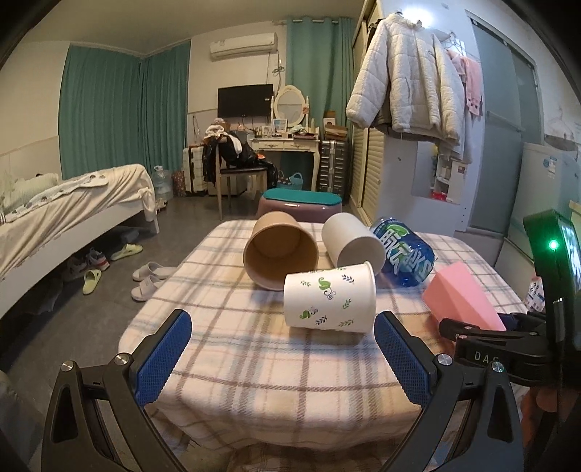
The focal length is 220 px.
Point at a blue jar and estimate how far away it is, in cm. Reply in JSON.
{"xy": [410, 257], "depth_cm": 25.5}
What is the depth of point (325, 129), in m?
2.15
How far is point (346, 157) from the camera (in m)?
2.17
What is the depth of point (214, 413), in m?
0.14
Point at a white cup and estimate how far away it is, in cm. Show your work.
Location: (333, 298)
Opposite edges: (283, 297), (375, 297)
Span in the image = 375 - 283 = 92 px
Actual span ≈ 8.1 cm
Distance = focal length × actual span / span in the image = 220 × 8.1 / 92 = 19.4 cm
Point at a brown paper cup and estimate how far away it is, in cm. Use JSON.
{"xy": [279, 248], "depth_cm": 32.7}
